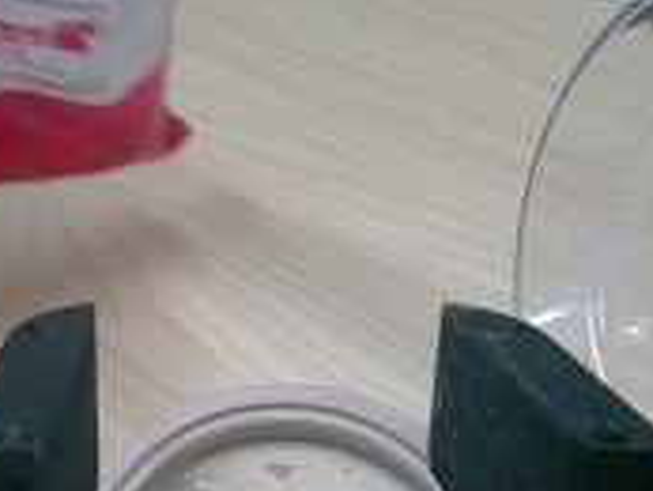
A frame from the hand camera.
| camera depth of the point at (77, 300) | 0.315 m. |
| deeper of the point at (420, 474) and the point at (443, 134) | The point at (443, 134). |
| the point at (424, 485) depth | 0.150 m. |
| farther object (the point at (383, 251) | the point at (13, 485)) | The point at (383, 251). |
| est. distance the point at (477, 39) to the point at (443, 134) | 0.096 m. |
